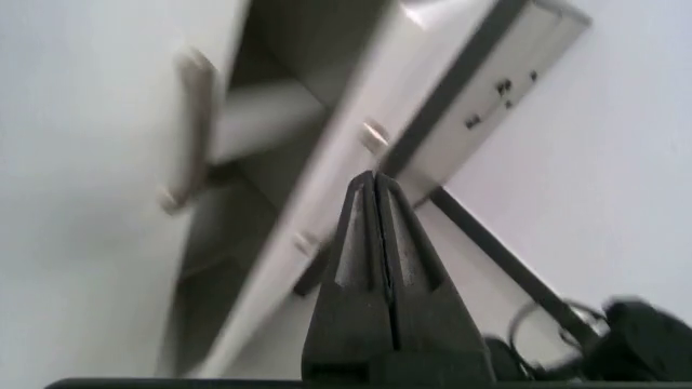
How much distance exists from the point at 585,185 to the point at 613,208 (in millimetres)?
84

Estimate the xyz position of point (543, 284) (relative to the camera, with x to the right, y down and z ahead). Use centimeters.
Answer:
(59.6, 25.5, 104.5)

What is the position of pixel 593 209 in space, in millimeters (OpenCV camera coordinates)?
(642, 24, 898)

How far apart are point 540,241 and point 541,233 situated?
24 mm

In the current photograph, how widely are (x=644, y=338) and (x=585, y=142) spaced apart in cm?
78.4

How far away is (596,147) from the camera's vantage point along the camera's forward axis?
0.840m

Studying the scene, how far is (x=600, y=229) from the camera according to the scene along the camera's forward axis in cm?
90.4

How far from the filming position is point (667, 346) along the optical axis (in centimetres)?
21.1

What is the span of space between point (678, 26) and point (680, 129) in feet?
0.682

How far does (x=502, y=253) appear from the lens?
1.092 meters

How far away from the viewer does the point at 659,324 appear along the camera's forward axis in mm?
220

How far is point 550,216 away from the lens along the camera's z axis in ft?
3.160

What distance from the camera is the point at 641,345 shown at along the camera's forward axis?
21.1 cm

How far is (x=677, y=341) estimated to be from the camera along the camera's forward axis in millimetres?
213

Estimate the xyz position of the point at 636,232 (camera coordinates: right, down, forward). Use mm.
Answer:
(722, 82, 857)

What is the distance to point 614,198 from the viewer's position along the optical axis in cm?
85.8

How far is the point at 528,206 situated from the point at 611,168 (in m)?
0.220
